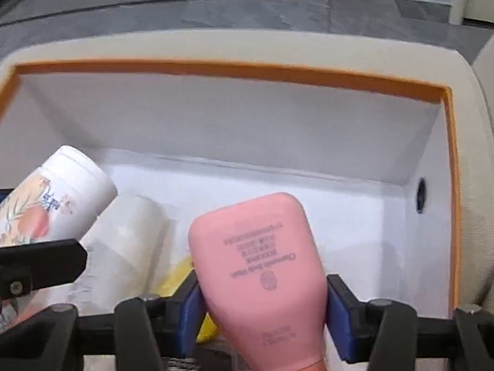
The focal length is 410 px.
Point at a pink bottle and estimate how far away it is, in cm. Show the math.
Position in the image: (260, 271)
Opposite edges: (209, 312), (324, 277)
Apparent size = sqrt((324 - 209)^2 + (312 - 277)^2) = 120 px
True size: about 3.6 cm
Depth = focal length * true size / apparent size = 410 * 3.6 / 120 = 12.3 cm
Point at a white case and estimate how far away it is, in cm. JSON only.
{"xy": [127, 249], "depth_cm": 25.9}
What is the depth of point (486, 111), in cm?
35.0
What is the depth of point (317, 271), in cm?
12.0
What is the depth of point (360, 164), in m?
0.281
